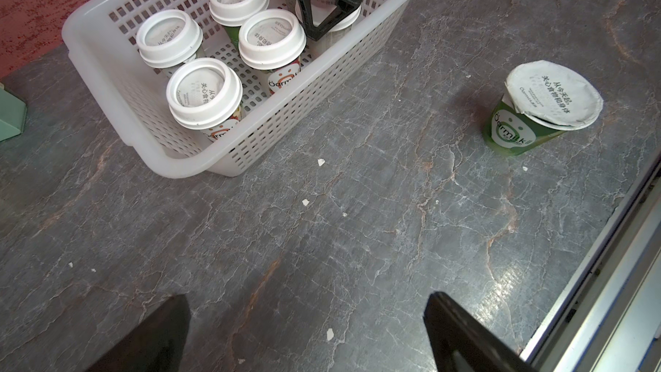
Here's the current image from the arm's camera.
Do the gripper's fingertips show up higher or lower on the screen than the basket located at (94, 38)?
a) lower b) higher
a
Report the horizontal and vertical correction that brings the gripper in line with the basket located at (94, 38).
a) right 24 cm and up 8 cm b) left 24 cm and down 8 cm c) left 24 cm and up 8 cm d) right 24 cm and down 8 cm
c
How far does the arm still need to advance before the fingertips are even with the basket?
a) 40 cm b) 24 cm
b
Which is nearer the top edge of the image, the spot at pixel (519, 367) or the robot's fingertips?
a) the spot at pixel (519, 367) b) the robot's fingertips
b
